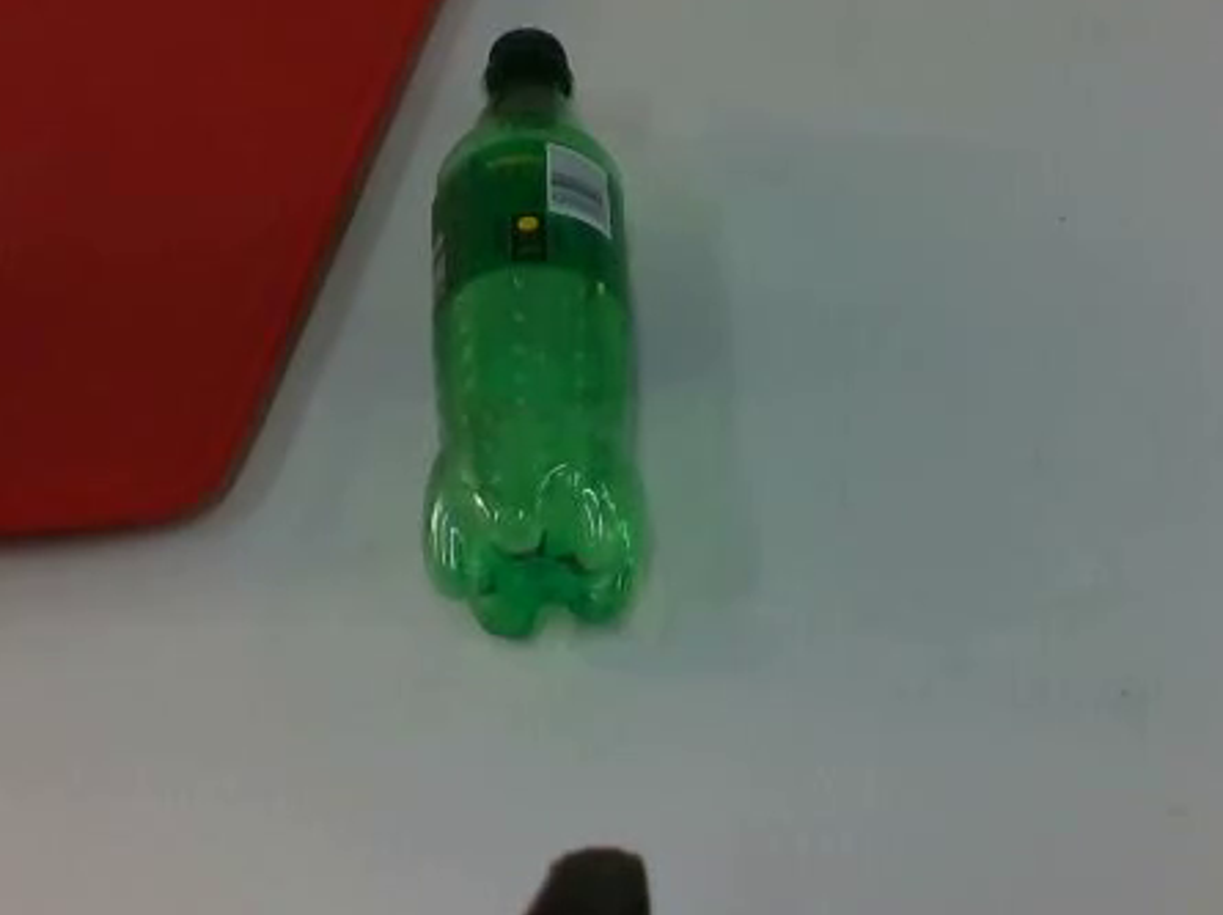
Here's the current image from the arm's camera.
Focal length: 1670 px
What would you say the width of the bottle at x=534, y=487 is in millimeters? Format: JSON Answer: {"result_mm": 58}
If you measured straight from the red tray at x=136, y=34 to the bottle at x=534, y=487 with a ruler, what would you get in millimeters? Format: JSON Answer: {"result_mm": 330}
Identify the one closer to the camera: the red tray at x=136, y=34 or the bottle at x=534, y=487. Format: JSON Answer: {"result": "bottle"}
